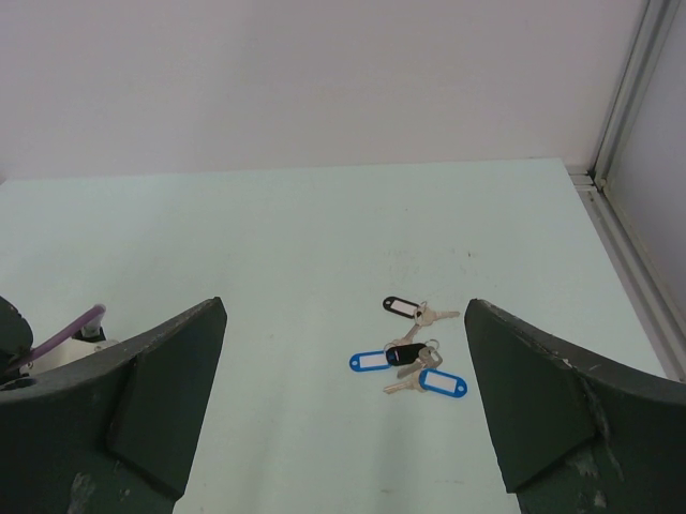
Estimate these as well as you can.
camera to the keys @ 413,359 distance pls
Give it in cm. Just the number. 45.0
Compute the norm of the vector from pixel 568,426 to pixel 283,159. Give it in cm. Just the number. 73.0
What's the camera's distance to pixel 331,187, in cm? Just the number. 70.9
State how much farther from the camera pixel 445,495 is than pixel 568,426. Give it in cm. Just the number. 27.5
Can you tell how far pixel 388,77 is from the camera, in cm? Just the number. 64.0
